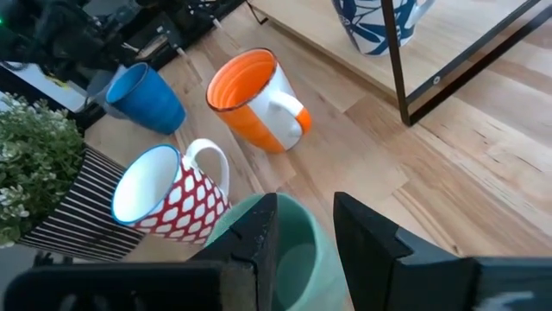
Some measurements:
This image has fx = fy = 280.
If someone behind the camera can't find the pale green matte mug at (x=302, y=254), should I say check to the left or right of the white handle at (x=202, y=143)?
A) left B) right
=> B
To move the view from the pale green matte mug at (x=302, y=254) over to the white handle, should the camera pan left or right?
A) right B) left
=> B
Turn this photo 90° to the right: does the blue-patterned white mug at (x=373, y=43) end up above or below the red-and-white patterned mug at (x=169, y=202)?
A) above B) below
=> B
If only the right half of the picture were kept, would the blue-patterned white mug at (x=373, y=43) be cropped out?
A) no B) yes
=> A
